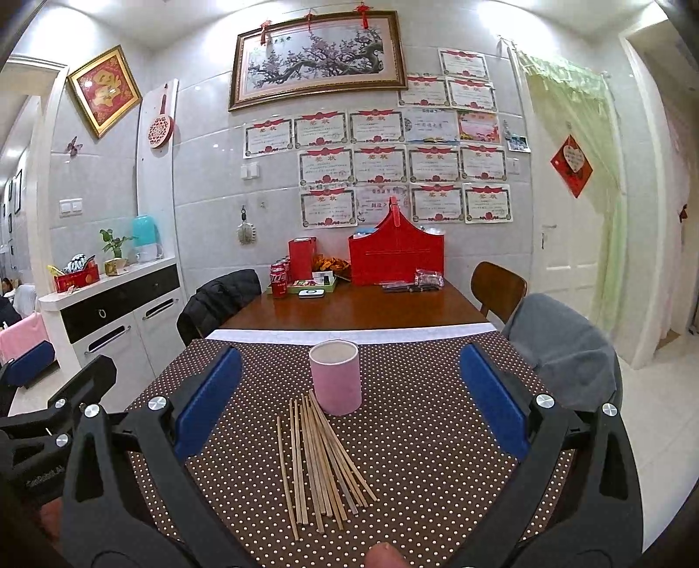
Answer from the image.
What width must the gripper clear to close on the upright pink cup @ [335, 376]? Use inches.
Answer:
3.0 in
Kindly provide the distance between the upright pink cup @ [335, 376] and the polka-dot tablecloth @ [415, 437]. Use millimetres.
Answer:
155 mm
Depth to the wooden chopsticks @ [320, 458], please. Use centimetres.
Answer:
30.1 cm
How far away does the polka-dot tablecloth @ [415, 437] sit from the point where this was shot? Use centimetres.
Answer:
33.8 cm
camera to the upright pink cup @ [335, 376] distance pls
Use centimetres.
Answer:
38.5 cm
